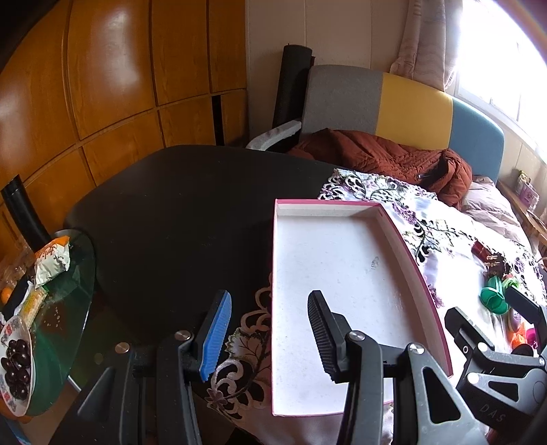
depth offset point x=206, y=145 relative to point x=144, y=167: 91 mm
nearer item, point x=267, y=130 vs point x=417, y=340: point x=417, y=340
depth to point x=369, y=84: 704 mm
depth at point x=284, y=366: 177 mm
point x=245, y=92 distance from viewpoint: 1183 mm
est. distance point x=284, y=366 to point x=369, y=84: 1099 mm
